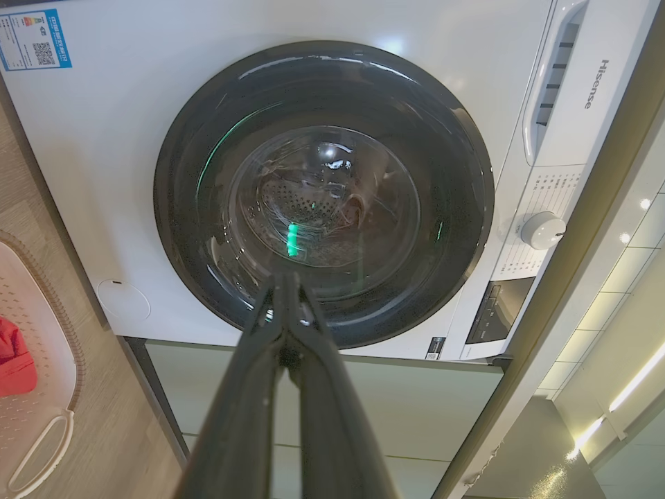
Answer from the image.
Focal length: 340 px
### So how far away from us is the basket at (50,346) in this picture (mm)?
approx. 422 millimeters

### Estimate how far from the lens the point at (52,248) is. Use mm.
approx. 548 millimeters

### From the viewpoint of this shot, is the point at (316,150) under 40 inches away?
yes

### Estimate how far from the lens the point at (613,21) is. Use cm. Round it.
approx. 36 centimeters

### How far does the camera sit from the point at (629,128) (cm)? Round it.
approx. 43 centimeters

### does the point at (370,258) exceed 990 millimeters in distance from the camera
no

